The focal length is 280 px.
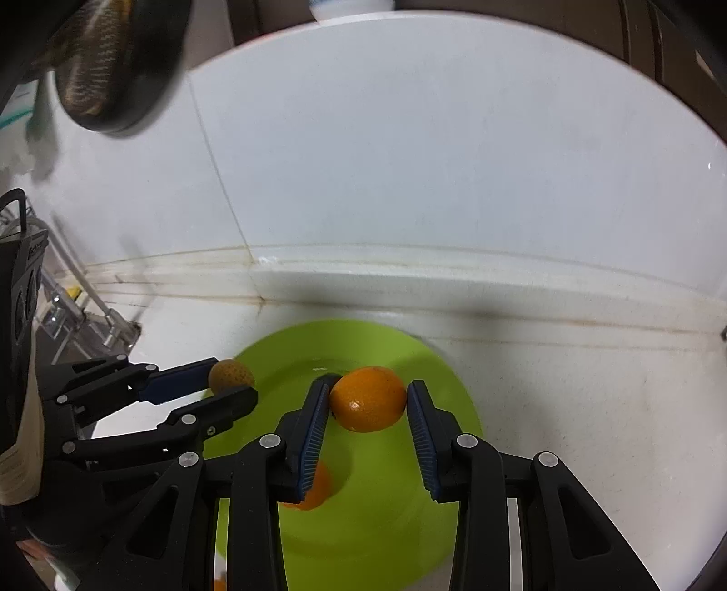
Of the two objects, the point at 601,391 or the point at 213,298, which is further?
the point at 213,298

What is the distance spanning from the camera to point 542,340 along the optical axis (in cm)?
22.0

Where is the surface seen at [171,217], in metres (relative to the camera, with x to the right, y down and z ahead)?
(-0.211, -0.103, 0.236)

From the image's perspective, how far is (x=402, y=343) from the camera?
0.213 metres

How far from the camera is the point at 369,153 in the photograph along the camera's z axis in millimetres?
169

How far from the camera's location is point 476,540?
0.130 ft

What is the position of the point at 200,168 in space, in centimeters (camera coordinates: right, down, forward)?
(-14.6, -12.6, 18.9)

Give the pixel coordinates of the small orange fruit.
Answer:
[315, 489]

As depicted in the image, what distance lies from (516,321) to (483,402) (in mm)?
91

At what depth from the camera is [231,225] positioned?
237 millimetres

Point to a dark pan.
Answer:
(108, 63)

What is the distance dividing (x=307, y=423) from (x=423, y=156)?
0.171 meters

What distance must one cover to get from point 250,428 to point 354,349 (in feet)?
0.345

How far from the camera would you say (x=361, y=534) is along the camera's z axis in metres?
0.135

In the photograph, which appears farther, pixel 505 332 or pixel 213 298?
pixel 213 298

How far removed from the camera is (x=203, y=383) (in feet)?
0.480

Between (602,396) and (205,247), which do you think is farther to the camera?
(205,247)

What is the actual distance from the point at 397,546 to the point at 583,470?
147 mm

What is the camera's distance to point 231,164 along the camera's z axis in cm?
18.6
